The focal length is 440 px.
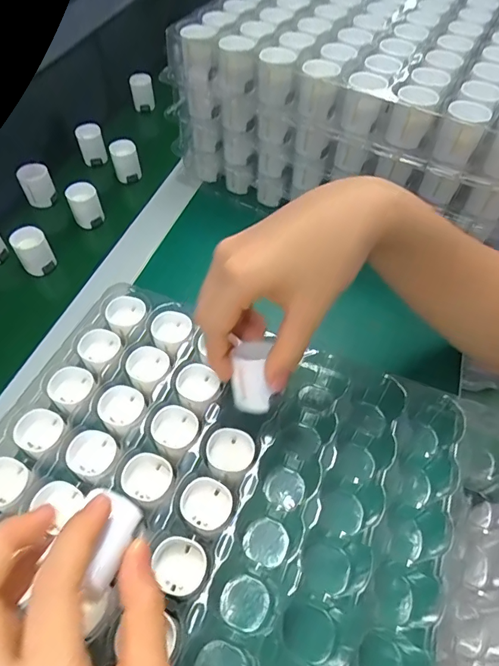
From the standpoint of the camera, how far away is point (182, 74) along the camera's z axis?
40.9 cm

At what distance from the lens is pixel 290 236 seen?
23.8 centimetres

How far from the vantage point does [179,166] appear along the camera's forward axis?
1.594 ft

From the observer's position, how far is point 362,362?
1.337 feet

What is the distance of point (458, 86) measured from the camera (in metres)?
0.34

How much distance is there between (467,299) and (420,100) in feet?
0.53

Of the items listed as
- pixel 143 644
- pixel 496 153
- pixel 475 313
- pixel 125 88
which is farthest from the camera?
pixel 125 88

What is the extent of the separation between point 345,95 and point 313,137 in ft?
0.15

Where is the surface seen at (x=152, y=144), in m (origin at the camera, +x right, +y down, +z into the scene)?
(-0.140, -0.273, 0.637)

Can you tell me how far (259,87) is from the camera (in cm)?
38.0

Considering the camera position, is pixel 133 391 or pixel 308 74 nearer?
pixel 133 391

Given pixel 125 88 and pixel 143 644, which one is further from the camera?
pixel 125 88

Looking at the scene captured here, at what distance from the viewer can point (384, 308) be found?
36.3cm

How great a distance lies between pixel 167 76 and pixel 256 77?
0.10 m

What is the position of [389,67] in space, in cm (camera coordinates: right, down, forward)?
(11.6, -22.0, 36.4)

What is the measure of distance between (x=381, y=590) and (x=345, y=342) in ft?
0.66

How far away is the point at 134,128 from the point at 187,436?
50.0 centimetres

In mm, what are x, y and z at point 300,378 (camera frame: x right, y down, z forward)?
(41, 37, 356)

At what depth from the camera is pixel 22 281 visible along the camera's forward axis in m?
0.44

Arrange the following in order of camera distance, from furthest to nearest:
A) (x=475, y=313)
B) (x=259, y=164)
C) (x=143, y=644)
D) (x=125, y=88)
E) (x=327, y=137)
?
(x=125, y=88) → (x=259, y=164) → (x=327, y=137) → (x=475, y=313) → (x=143, y=644)

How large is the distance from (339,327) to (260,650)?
9.80 inches

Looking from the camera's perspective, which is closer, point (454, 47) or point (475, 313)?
point (475, 313)

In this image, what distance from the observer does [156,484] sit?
28.2cm
